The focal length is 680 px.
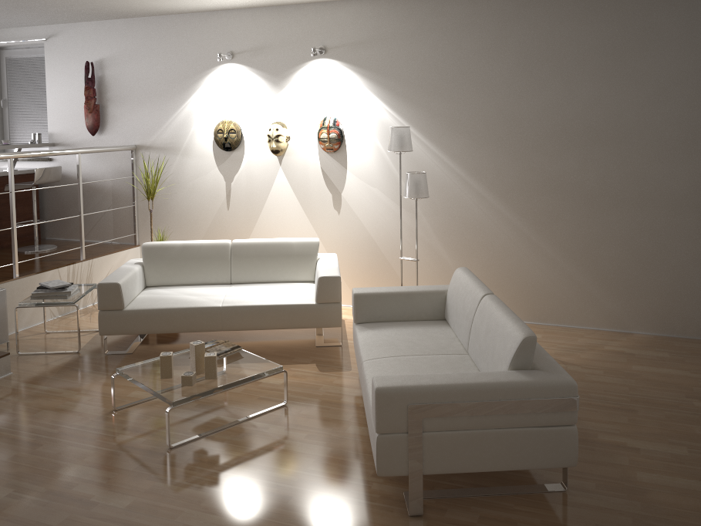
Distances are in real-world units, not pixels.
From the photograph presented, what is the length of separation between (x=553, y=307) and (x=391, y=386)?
3.05m

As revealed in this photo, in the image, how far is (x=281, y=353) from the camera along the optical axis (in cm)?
518

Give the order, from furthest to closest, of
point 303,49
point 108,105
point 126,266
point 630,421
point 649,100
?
point 108,105
point 303,49
point 126,266
point 649,100
point 630,421

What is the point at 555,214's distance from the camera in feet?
18.1

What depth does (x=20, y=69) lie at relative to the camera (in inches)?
296

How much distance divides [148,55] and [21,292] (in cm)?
258

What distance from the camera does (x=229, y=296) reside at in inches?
207

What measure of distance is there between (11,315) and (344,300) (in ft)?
9.25

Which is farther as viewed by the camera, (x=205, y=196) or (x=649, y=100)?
(x=205, y=196)

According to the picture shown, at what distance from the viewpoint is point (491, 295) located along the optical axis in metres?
3.83

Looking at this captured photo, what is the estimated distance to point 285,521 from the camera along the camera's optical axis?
3.12 m

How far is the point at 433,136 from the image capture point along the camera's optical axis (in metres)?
5.75

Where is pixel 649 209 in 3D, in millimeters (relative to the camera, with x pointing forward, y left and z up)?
(5234, -2335, 416)

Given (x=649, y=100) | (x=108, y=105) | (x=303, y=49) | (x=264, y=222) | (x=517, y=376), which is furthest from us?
(x=108, y=105)

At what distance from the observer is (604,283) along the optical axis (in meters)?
5.48

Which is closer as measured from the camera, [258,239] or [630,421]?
[630,421]

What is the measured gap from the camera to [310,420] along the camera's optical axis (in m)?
4.07

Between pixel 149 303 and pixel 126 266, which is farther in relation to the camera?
pixel 126 266

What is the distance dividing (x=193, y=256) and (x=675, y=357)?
3748 millimetres

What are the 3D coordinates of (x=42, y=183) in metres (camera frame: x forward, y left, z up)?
(6.74, 3.08, 0.80)

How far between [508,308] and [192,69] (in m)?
4.37

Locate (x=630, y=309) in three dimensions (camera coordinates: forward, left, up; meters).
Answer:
(5.45, -2.23, -0.36)

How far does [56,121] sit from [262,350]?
12.8 feet
